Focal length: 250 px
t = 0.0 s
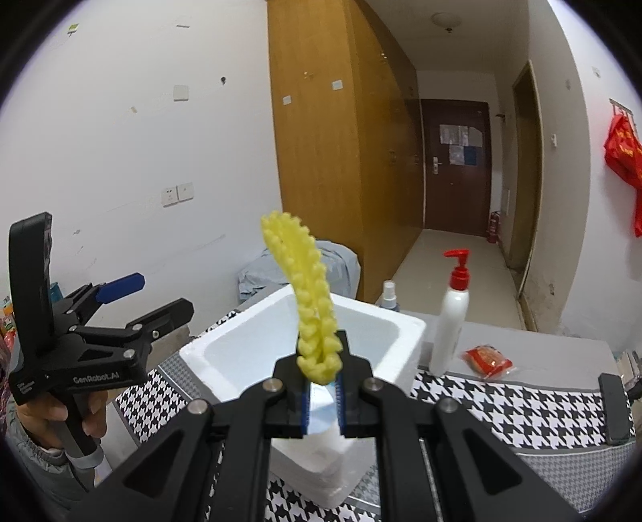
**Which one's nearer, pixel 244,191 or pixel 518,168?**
That would be pixel 244,191.

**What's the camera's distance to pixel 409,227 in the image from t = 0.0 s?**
Looks like 2.61 m.

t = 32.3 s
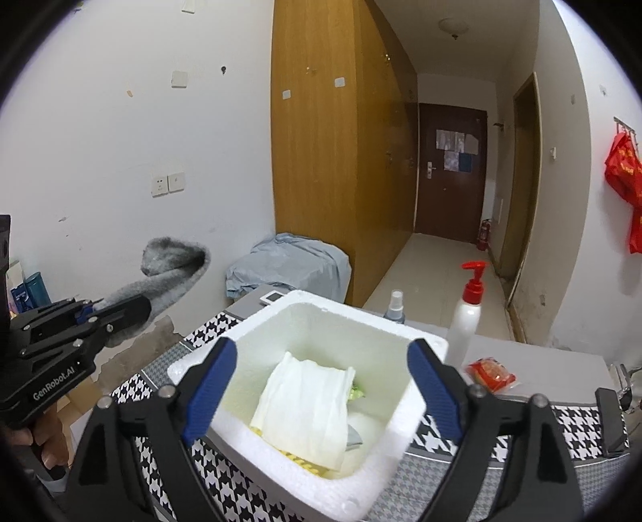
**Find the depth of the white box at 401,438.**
0.12 m from the camera.

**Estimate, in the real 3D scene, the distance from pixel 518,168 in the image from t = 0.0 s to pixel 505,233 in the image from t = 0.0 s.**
Just about 0.90 m.

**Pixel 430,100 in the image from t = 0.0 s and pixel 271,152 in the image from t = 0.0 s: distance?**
My estimate is 2.87 m.

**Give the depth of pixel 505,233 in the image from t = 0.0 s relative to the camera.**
Roughly 2.38 m from the viewpoint.

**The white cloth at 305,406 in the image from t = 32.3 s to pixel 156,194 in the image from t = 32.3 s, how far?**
Roughly 1.08 m.

